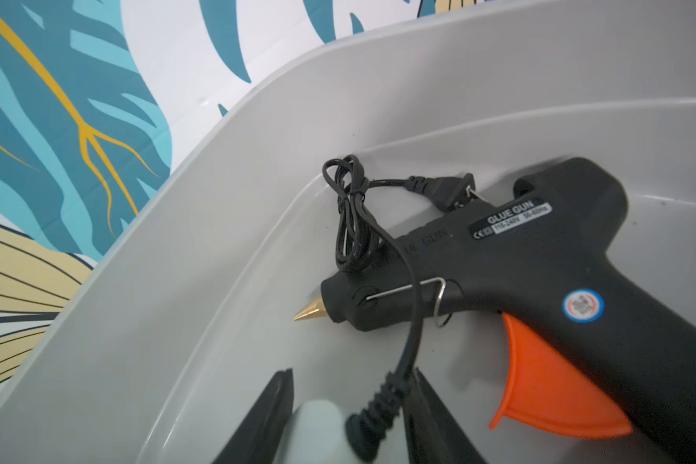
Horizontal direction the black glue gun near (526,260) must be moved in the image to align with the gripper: left.
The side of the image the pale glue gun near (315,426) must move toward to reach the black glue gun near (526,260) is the right.
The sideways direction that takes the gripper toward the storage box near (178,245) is left.
